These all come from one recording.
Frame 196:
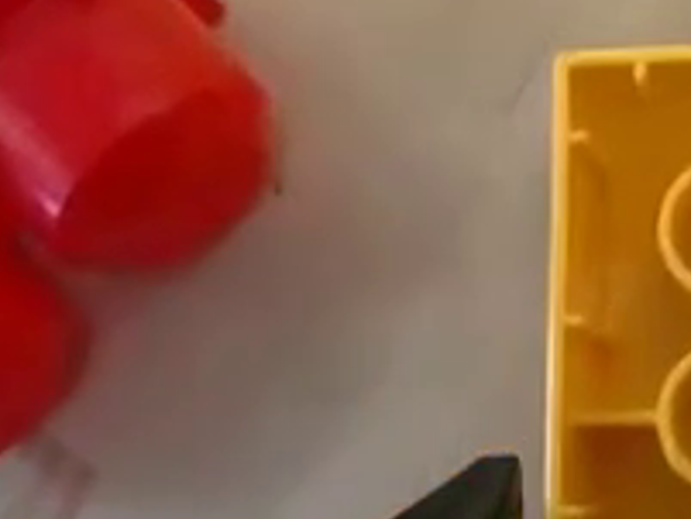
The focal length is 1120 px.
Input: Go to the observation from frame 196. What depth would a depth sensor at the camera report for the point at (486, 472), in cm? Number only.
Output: 10.0
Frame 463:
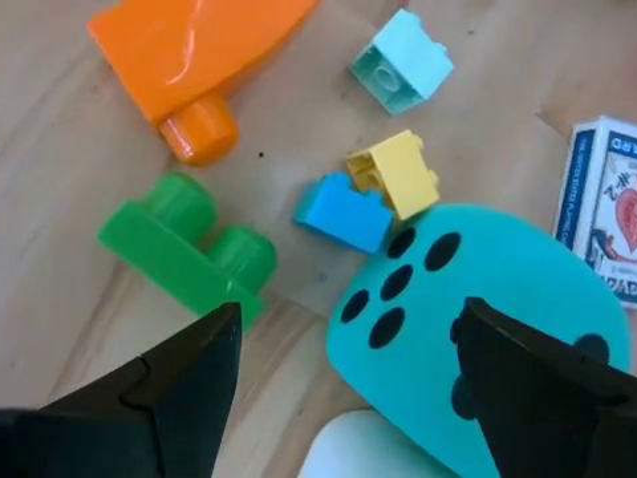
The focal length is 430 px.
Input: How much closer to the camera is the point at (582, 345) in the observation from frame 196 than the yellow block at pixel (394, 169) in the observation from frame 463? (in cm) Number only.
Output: 7.9
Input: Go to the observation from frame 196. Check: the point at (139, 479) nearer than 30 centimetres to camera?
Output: Yes.
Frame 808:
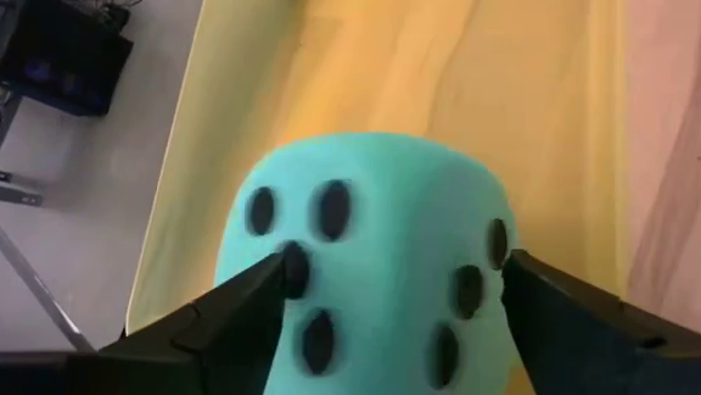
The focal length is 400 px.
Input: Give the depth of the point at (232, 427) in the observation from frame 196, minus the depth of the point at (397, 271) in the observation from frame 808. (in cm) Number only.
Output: 3.4
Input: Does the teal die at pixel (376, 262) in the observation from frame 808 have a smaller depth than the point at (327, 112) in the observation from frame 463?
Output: Yes.
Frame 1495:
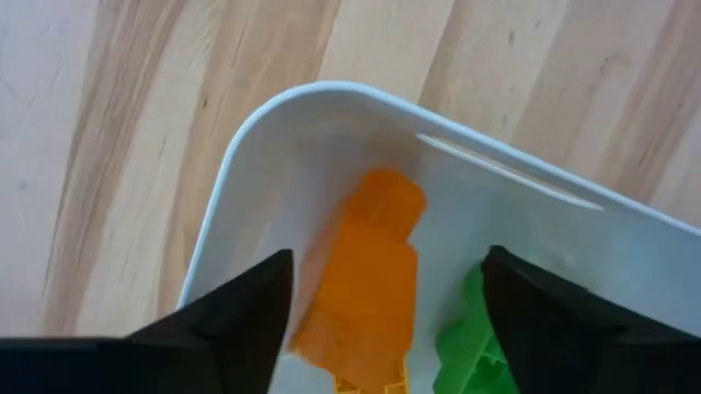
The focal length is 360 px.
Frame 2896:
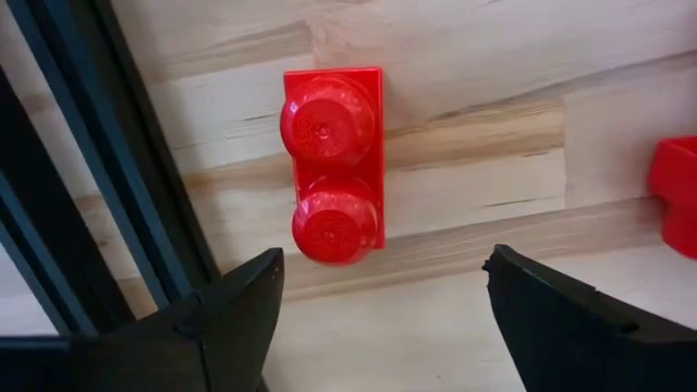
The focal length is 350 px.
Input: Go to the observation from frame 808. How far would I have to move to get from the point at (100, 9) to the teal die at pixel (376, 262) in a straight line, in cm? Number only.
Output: 297.7
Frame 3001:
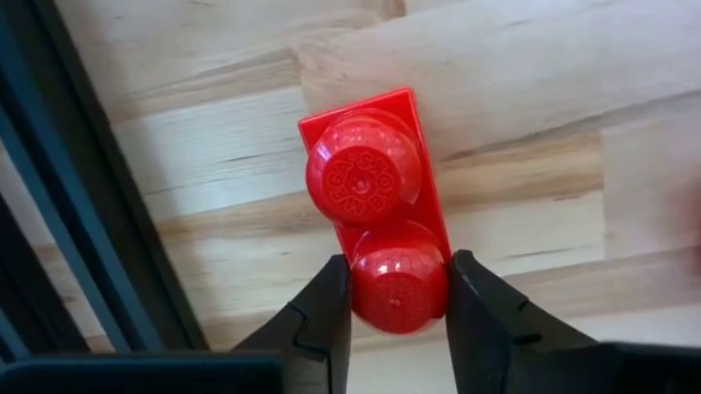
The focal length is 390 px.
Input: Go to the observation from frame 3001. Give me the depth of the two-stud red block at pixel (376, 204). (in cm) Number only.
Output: 9.0
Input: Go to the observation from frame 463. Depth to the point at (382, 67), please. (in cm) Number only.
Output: 17.9
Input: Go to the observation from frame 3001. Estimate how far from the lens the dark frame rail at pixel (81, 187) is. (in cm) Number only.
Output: 11.7
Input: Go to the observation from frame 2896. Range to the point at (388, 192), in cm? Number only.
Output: 14.0
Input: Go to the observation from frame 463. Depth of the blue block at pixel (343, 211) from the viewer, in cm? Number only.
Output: 16.7
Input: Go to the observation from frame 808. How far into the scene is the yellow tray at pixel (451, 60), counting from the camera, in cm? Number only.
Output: 20.1
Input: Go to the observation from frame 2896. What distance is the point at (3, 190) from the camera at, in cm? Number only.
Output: 13.4
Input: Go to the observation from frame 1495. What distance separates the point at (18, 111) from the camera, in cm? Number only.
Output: 14.0
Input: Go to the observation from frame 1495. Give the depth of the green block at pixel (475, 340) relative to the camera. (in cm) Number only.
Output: 13.7
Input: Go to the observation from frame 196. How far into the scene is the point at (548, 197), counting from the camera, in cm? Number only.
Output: 11.5
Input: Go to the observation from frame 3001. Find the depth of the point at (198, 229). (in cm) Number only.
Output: 13.9
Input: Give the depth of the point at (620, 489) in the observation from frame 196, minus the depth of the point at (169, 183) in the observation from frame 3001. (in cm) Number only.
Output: -4.2
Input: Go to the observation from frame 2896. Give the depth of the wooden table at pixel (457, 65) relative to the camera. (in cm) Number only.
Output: 12.1
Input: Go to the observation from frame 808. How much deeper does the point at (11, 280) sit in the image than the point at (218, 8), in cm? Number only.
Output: 209.6
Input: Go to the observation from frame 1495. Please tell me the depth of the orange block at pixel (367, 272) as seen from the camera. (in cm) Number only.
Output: 10.7
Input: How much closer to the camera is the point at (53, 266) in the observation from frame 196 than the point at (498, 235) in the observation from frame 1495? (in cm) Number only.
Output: 3.1
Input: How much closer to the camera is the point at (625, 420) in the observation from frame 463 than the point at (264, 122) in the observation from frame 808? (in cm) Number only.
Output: 18.9
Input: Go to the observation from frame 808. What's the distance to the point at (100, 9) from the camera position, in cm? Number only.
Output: 237.8
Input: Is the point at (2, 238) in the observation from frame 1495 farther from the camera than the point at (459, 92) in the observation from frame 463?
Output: No.
